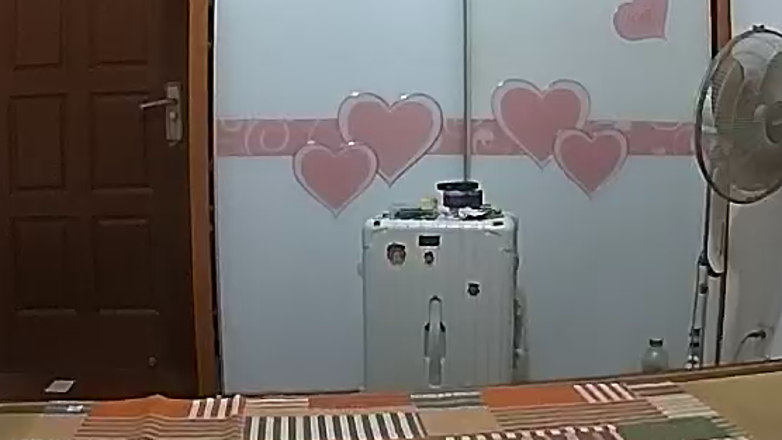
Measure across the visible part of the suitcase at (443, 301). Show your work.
Actual size ≈ 35.7 cm
Endpoints: (363, 303), (515, 301)
Apparent size = √((515 − 363)² + (303 − 301)²) = 152 px
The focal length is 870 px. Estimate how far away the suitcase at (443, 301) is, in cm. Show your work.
Depth = focal length × actual size / apparent size = 870 × 35.7 / 152 = 204.3 cm
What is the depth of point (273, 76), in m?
2.296
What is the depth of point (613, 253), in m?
2.479
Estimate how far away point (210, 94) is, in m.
2.250
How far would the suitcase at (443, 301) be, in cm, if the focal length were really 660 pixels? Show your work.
Depth = focal length × actual size / apparent size = 660 × 35.7 / 152 = 155.0 cm
